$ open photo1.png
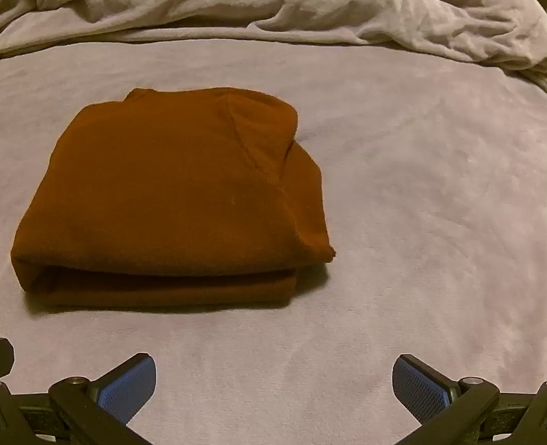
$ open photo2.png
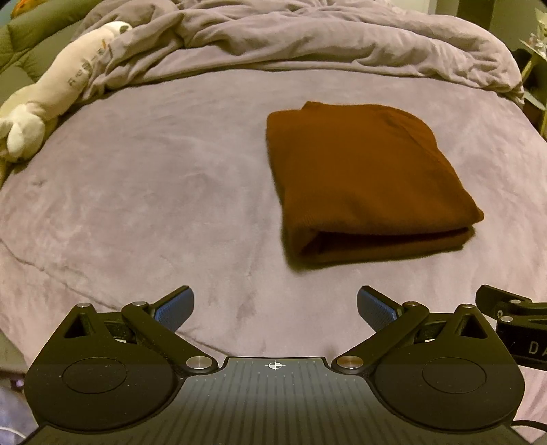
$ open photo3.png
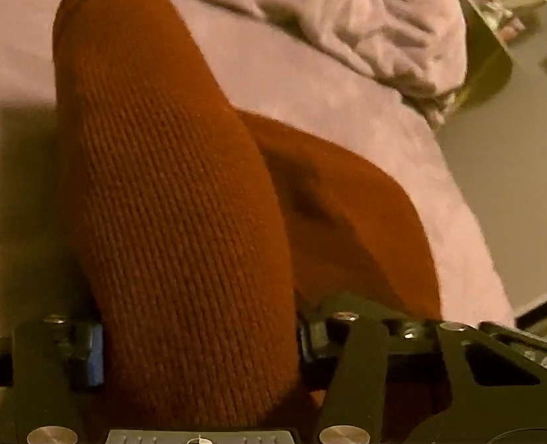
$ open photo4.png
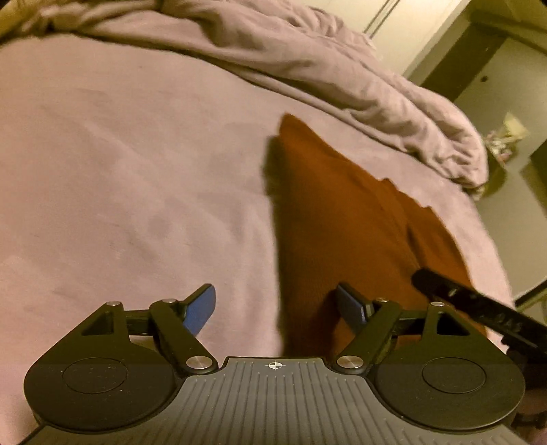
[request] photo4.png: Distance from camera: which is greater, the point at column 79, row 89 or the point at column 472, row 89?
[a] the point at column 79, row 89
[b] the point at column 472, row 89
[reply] [b] the point at column 472, row 89
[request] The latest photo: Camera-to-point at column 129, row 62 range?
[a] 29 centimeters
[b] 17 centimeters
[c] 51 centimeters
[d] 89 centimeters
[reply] [a] 29 centimeters
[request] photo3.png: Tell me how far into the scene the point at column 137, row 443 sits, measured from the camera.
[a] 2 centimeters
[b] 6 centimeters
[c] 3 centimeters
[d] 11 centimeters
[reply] [b] 6 centimeters
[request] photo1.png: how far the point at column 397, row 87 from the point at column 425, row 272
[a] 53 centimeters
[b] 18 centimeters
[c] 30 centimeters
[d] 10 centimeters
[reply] [c] 30 centimeters
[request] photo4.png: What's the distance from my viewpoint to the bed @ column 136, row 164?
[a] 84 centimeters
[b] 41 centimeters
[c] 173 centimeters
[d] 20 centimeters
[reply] [d] 20 centimeters
